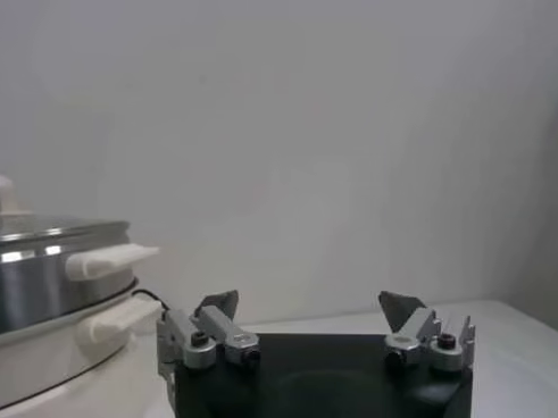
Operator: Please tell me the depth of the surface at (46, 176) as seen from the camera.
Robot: approx. 71.7 centimeters
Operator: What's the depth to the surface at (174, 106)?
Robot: approx. 69.8 centimeters
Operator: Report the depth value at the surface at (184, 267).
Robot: approx. 70.9 centimeters
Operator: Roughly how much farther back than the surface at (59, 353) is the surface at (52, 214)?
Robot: approx. 40.1 centimeters
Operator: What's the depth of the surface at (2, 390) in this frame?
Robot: approx. 29.0 centimeters
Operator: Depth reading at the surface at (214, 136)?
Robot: approx. 69.6 centimeters
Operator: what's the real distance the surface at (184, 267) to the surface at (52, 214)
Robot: approx. 27.0 centimeters
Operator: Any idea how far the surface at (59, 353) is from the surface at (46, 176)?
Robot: approx. 50.9 centimeters
